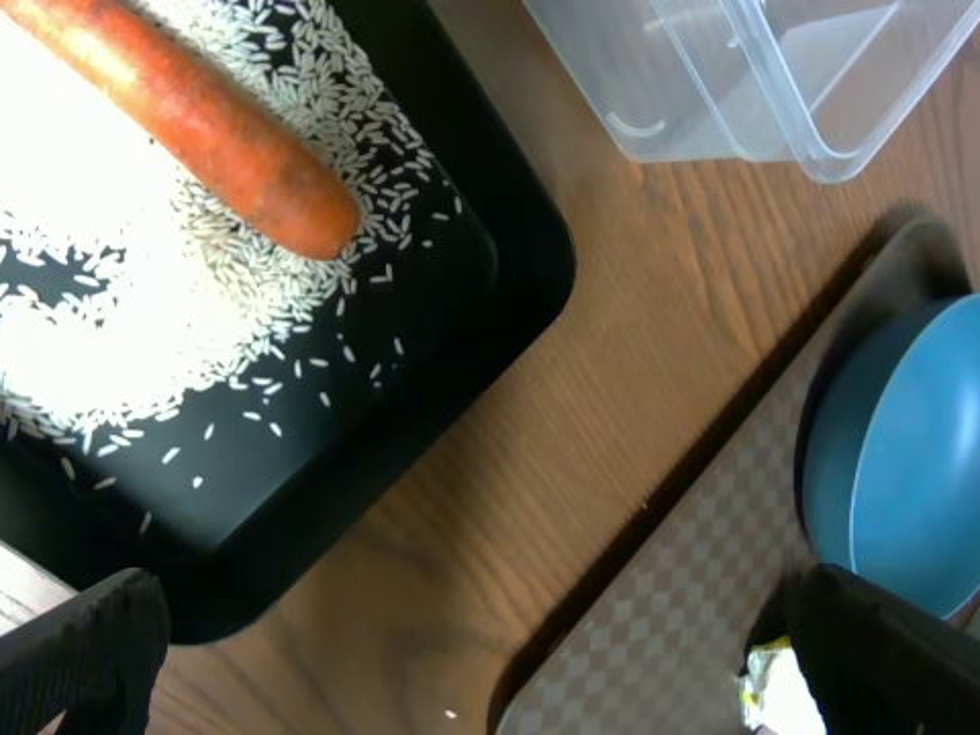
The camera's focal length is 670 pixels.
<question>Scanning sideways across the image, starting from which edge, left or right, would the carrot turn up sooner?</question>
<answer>Left</answer>
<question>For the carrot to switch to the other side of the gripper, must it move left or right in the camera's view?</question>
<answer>Right</answer>
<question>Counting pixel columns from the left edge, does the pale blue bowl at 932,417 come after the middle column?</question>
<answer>Yes</answer>
